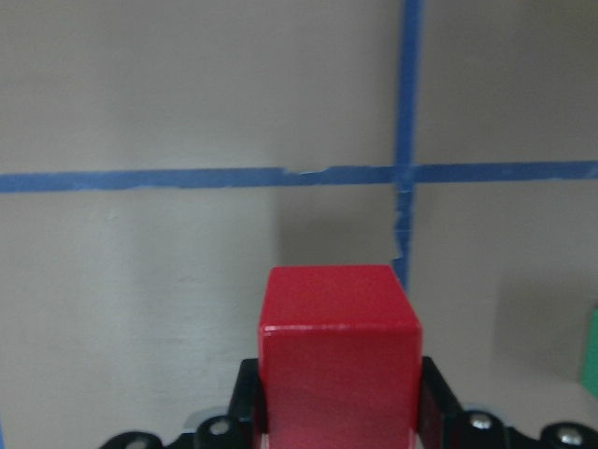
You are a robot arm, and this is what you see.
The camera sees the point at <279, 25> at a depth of 24 cm.
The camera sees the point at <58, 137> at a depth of 24 cm.
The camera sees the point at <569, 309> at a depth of 27 cm.
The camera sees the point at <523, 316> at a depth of 27 cm.
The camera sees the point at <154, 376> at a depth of 27 cm.
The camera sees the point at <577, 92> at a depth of 25 cm.
